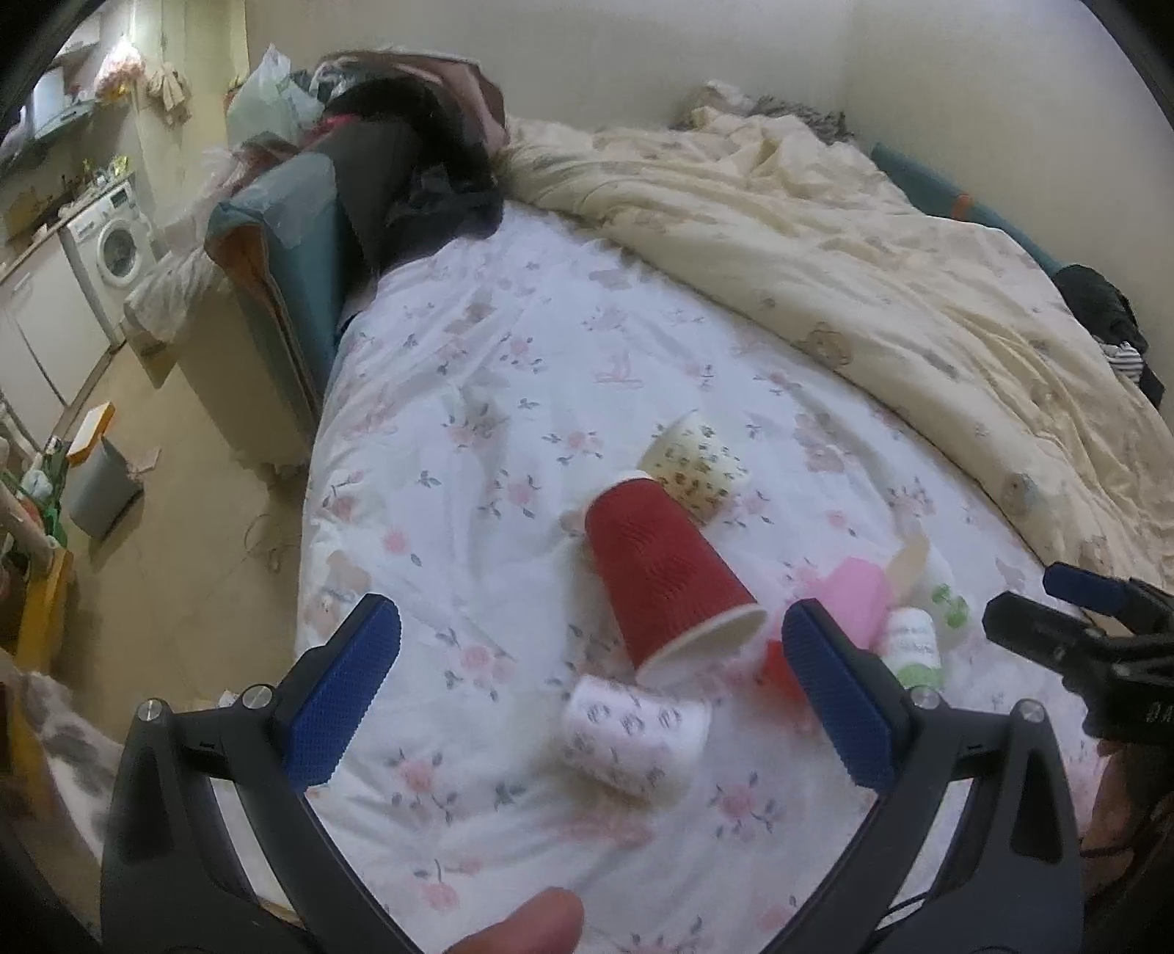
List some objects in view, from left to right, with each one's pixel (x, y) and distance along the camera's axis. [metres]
1. white patterned paper cup: [640, 743]; 0.192 m
2. red paper cup: [679, 610]; 0.225 m
3. white patterned paper cup: [692, 462]; 0.324 m
4. green and white cup: [908, 646]; 0.232 m

